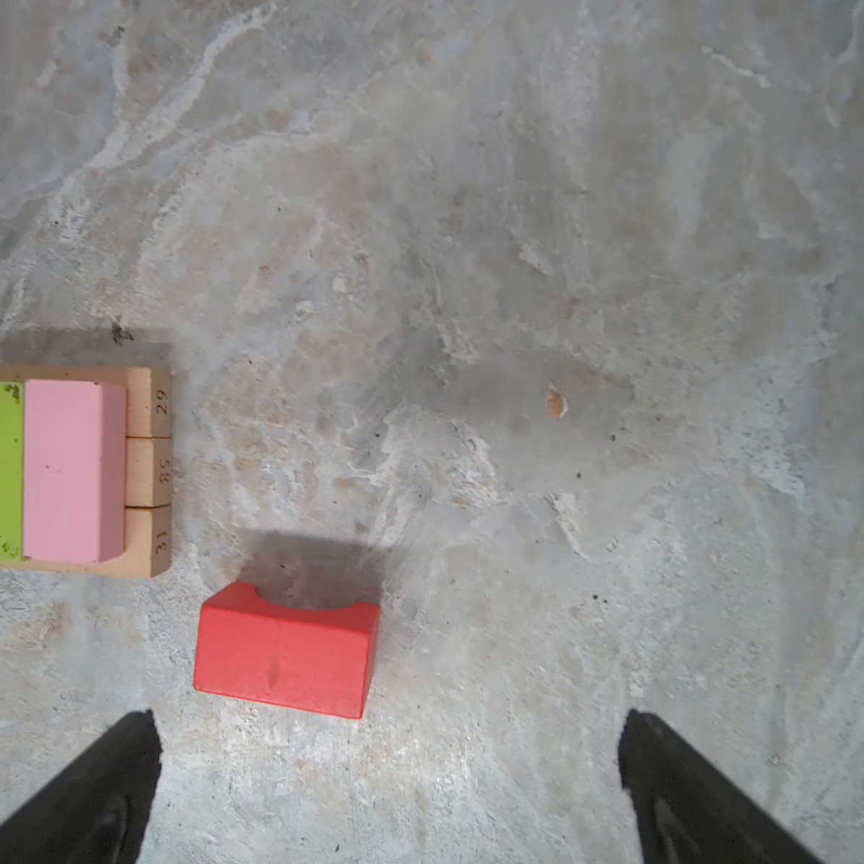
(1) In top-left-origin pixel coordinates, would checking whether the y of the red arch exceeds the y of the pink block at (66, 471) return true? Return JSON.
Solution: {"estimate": "yes"}
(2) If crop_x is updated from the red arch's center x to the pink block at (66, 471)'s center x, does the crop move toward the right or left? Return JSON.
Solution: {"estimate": "left"}
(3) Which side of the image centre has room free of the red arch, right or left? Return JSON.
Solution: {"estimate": "right"}
